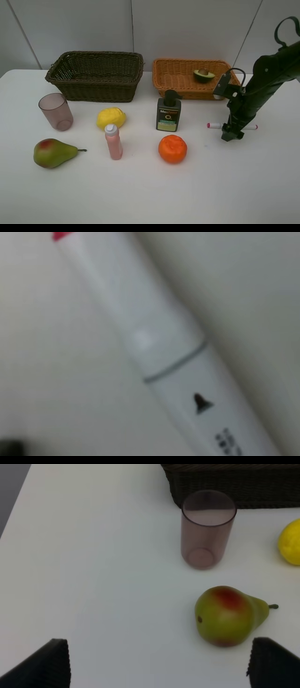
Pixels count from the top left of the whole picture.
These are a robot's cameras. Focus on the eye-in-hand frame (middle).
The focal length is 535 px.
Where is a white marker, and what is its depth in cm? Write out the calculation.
Pixel: (179, 372)
Edges: (156, 397), (219, 357)
Size in pixels = sqrt((219 - 156)**2 + (397 - 357)**2) = 75 px
Actual size ~ 1.5 cm
Depth = focal length * actual size / size in pixels = 535 * 1.5 / 75 = 10.7 cm
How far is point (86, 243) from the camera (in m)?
0.10
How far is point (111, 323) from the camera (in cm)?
10.8
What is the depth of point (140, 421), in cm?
12.3
